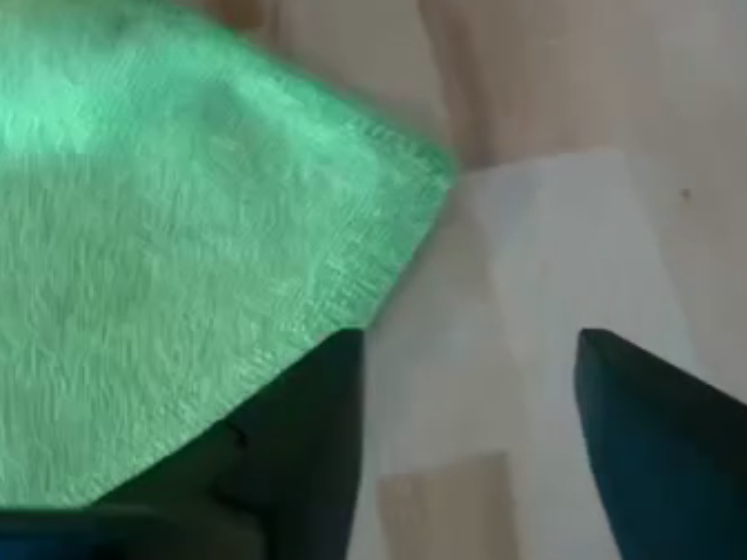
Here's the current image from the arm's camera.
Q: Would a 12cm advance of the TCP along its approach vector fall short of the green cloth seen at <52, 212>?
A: nope
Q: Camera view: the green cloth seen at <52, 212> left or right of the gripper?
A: left
